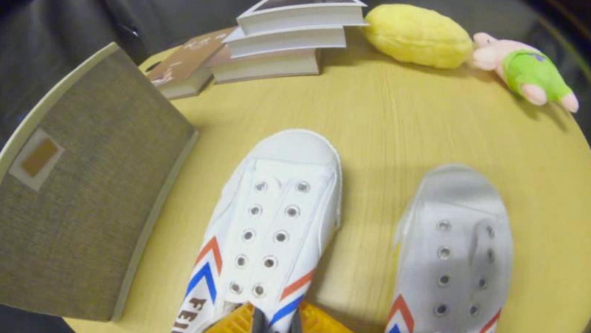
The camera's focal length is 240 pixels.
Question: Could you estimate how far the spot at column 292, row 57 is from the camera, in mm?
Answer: 305 mm

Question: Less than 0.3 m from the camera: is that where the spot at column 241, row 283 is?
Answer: Yes

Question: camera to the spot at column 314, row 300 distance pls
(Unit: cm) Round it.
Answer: 15 cm

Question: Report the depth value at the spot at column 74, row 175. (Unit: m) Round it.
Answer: 0.14 m

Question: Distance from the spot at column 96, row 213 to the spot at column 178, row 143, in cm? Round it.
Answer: 14 cm

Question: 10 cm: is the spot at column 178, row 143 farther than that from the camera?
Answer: Yes

